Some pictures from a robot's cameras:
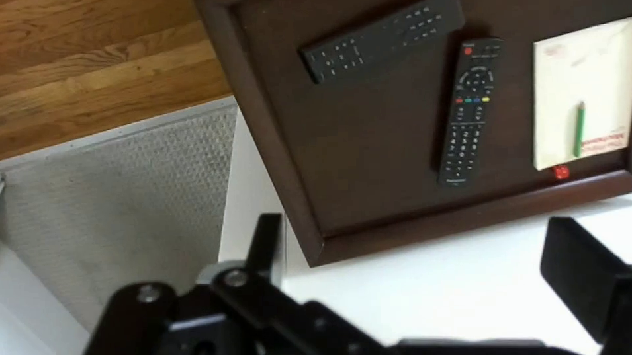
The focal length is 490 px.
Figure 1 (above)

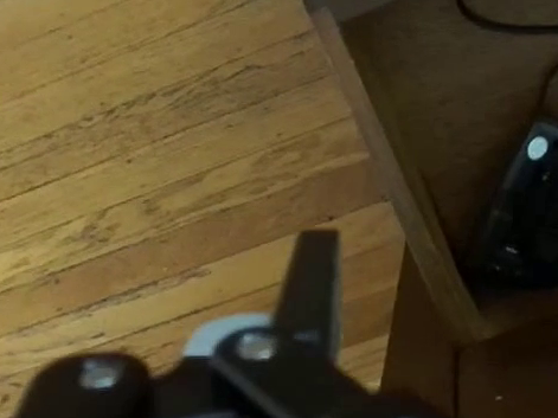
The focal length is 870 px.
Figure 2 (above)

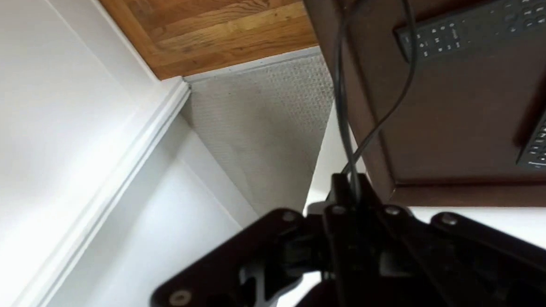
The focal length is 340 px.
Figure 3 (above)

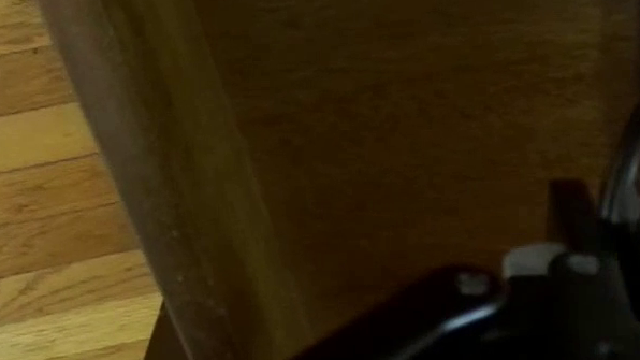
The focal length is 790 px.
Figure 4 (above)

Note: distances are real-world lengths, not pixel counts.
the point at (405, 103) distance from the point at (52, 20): 113 mm.
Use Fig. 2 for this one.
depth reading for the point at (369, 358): 1064 mm.
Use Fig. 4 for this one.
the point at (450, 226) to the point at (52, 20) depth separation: 103 mm.
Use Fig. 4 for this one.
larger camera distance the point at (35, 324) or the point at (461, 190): The point at (35, 324).
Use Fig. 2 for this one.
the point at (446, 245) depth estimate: 481 mm.
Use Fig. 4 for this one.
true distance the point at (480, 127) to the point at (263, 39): 72 mm.
